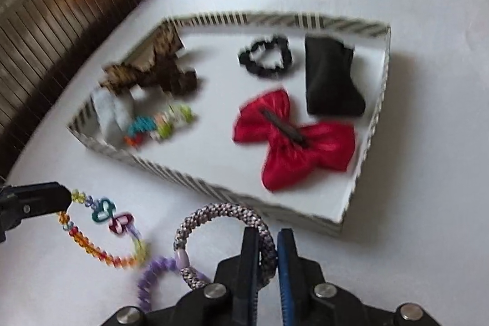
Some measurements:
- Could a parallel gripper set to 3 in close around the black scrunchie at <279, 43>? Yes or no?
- Yes.
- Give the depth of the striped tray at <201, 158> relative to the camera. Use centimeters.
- 25.1 cm.
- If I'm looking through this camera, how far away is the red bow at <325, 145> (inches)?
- 8.3 in.
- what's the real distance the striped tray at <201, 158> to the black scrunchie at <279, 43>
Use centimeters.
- 15.4 cm.
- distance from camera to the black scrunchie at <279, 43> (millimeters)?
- 290 mm.
